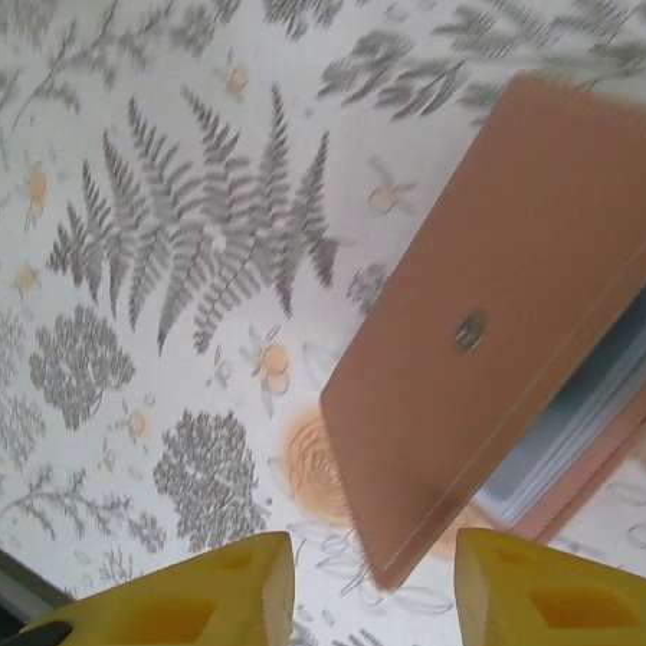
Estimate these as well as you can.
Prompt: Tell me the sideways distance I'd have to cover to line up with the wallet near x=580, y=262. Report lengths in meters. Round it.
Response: Around 0.04 m right.

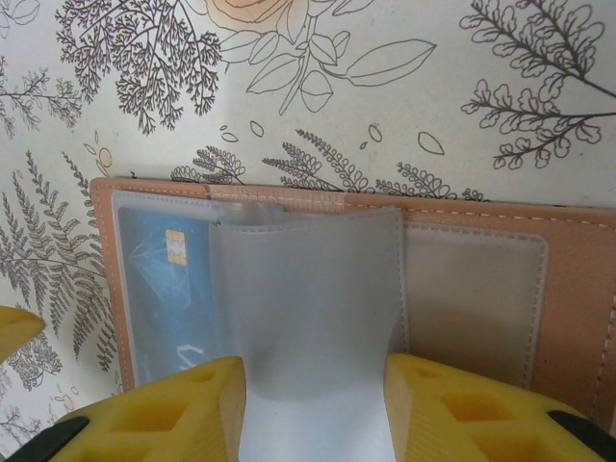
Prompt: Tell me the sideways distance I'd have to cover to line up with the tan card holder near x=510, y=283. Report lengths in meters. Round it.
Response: Around 0.04 m right.

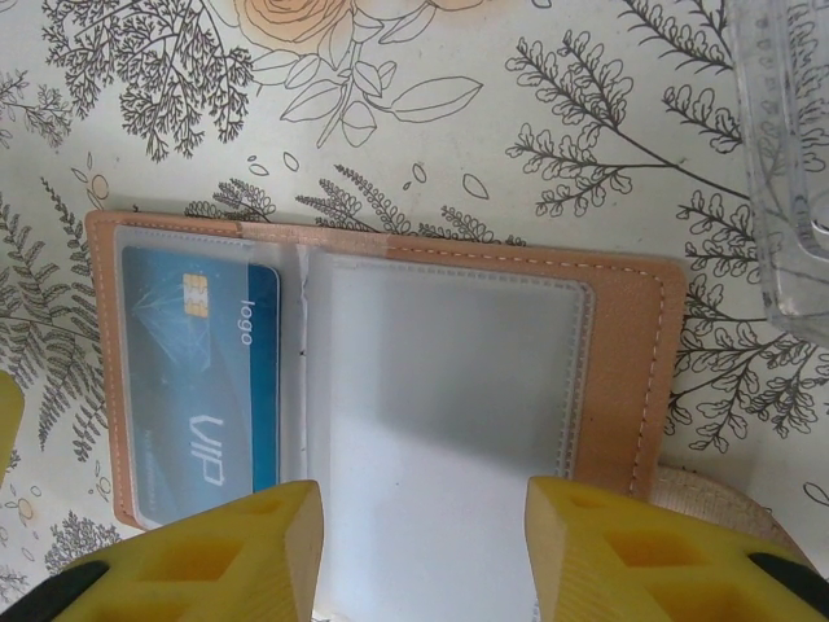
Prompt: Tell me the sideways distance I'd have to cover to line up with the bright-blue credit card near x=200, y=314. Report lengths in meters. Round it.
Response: Around 0.06 m left.

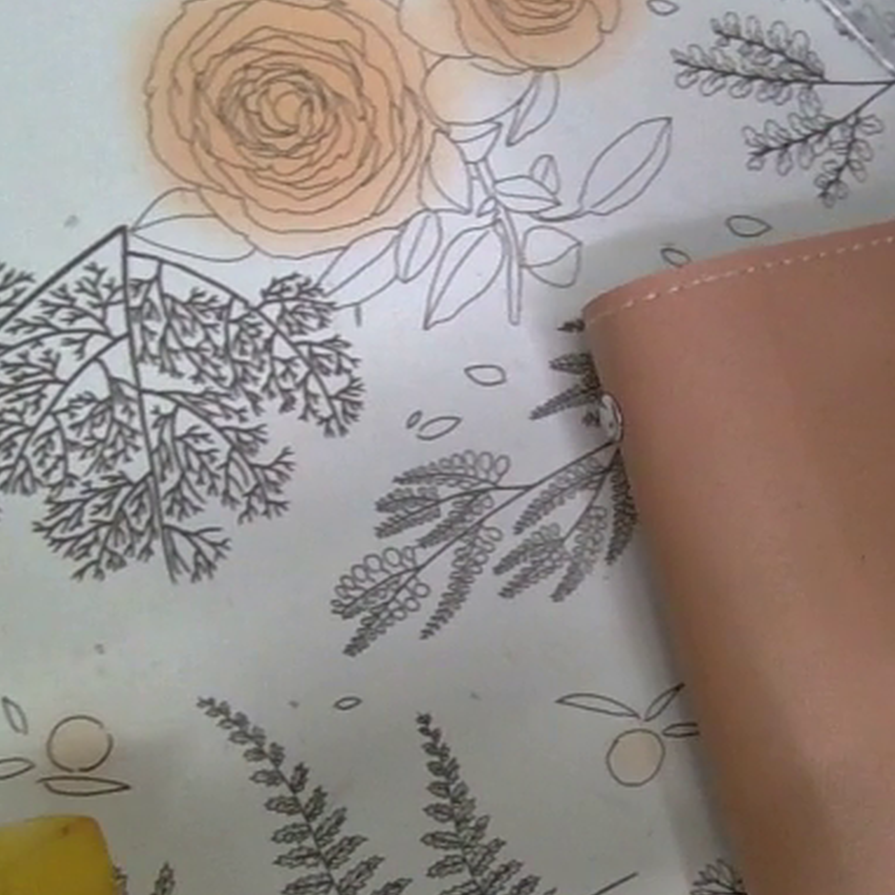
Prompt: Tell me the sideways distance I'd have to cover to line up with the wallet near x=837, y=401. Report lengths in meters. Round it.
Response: Around 0.04 m right.

